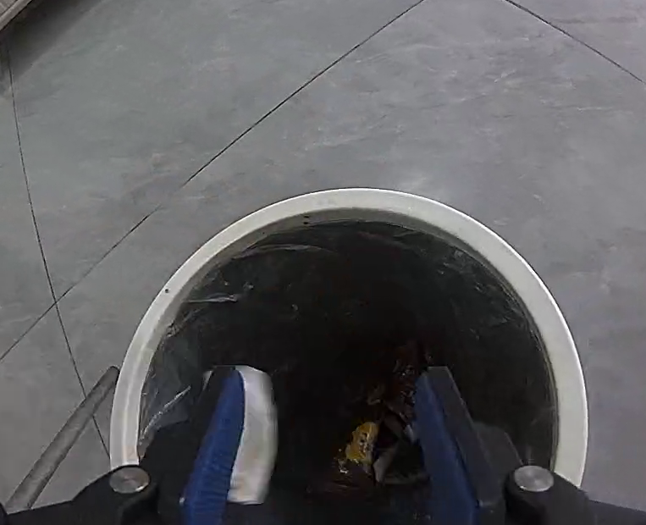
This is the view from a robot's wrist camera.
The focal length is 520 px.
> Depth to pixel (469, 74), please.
It's about 61.7cm away.
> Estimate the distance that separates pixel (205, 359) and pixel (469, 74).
~49.5cm
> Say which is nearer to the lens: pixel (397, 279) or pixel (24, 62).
Pixel (397, 279) is closer.
